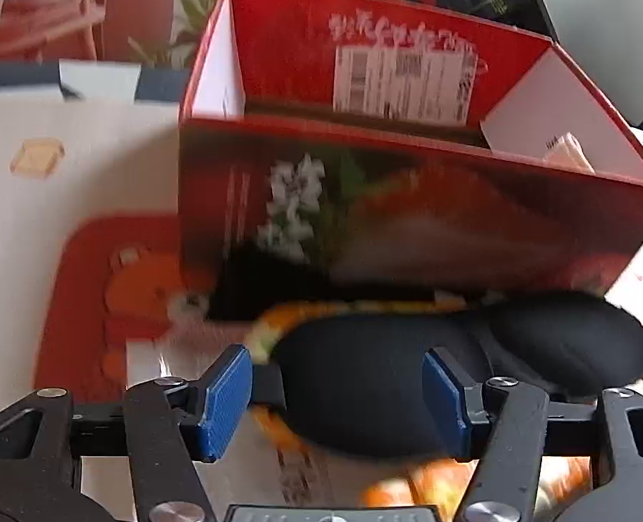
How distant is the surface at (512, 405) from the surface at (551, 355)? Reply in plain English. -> A straight line from the surface at (551, 355) to the surface at (512, 405) would be 181 mm long.
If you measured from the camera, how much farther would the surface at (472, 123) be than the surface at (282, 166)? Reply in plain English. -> The surface at (472, 123) is more remote from the camera than the surface at (282, 166) by 237 mm.
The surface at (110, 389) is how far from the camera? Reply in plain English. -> Relative to the camera, the surface at (110, 389) sits at a depth of 274 mm.
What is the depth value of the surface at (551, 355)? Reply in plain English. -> Looking through the camera, the surface at (551, 355) is about 253 mm away.
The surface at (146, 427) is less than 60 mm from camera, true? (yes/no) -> No.
